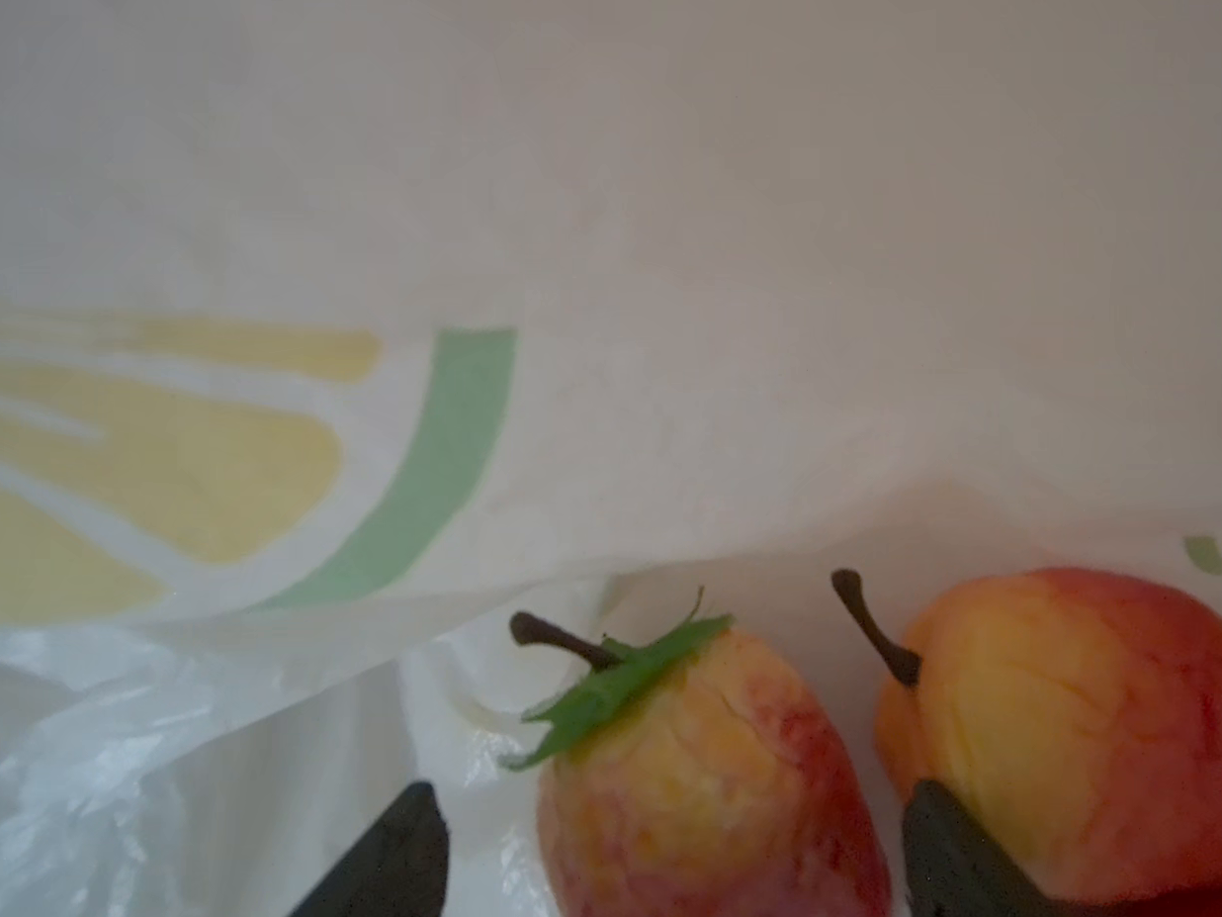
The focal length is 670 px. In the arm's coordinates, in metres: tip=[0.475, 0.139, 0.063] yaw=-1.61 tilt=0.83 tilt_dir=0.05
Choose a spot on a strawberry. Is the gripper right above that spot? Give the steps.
Strawberry: at (714, 847)
Spot straight below the gripper: (664, 818)
Offset right in the image ≈ 0.007 m
Offset up in the image ≈ -0.003 m
Image right, in the arm's axes = (cos(yaw), sin(yaw)) = (cos(-1.61), sin(-1.61)) = (-0.039, -0.999)
Image up, in the arm's axes = (-sin(yaw), cos(yaw)) = (0.999, -0.039)
Move = offset right × image right + offset up × image up = 0.007 × (-0.039, -0.999) + (-0.003) × (0.999, -0.039) = (-0.003, -0.007) m
New position = tip + move = (0.475, 0.139) + (-0.003, -0.007) = (0.472, 0.132) m
Length of the move = √((-0.003)² + (-0.007)²) = 0.008 m
Lined up (within 0.02 m)? 0.008 < 0.02, so yes
